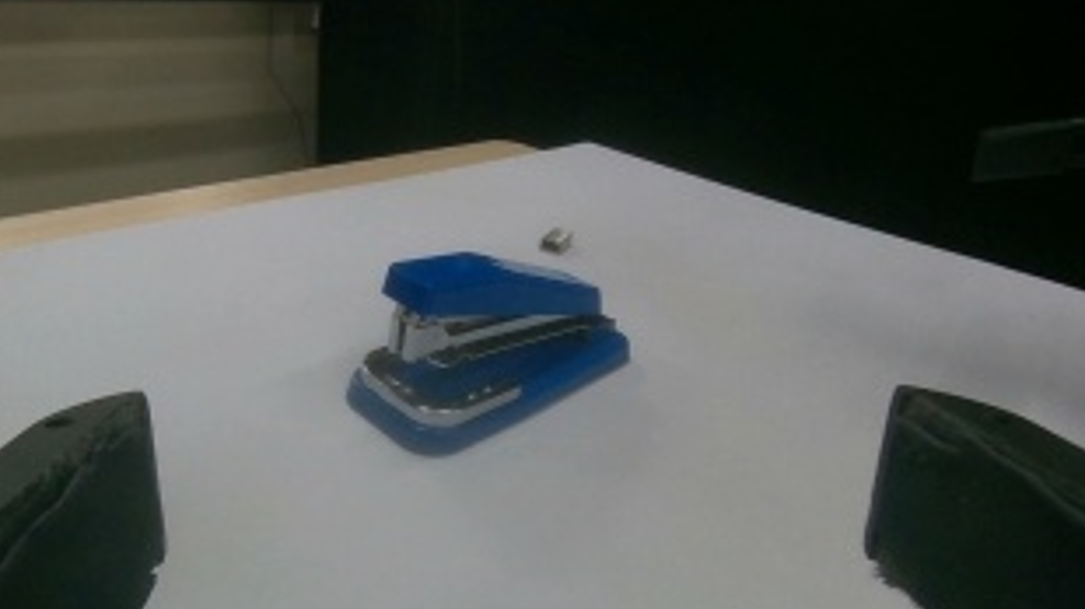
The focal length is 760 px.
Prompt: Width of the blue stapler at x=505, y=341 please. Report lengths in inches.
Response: 2.8 in.

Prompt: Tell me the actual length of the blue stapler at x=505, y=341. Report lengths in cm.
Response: 10.7 cm.

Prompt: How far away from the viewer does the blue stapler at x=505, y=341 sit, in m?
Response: 0.311 m.

